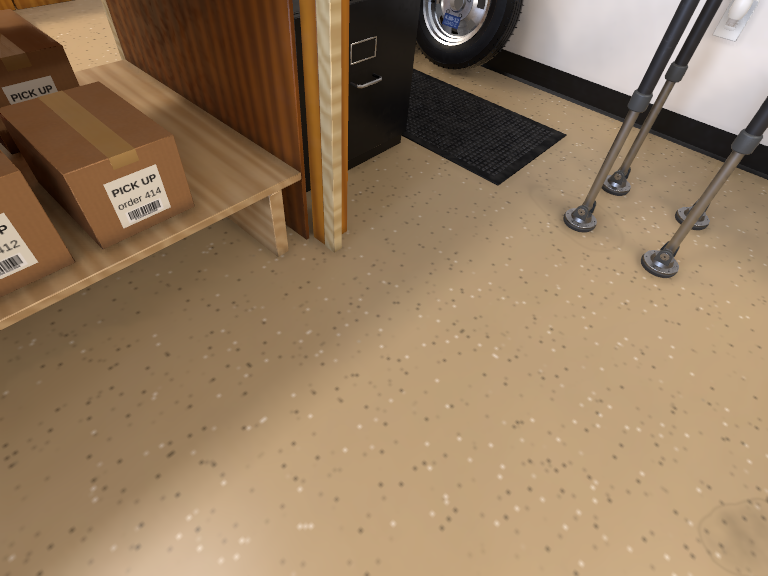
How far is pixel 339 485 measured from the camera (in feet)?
2.69

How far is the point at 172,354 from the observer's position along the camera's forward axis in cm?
98.1

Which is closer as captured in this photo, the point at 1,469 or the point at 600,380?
the point at 1,469

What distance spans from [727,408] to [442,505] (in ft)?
2.24

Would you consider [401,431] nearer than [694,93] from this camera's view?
Yes

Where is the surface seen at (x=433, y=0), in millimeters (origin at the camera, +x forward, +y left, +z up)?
(1997, -220, 1275)

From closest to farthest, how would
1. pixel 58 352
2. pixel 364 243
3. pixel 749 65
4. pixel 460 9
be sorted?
pixel 58 352 → pixel 364 243 → pixel 749 65 → pixel 460 9

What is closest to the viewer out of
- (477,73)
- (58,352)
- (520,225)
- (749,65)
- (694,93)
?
(58,352)

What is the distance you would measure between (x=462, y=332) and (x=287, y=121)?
63.4 cm

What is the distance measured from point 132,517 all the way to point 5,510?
0.691 feet

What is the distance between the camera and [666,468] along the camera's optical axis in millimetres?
884

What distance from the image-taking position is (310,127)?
3.325 ft

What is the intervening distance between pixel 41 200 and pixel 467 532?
42.57 inches

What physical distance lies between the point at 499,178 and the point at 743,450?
38.78 inches

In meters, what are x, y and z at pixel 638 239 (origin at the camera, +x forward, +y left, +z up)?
(1.360, -0.768, 0.146)

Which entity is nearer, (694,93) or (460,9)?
(694,93)

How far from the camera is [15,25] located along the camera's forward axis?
107.5cm

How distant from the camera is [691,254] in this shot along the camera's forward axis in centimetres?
132.9

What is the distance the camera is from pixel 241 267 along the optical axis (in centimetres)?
116.9

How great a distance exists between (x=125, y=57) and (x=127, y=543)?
141.7 centimetres

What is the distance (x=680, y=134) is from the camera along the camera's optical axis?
176.5 cm

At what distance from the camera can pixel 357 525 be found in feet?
2.55

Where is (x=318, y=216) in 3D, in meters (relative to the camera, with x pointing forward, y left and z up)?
(1.190, 0.173, 0.189)
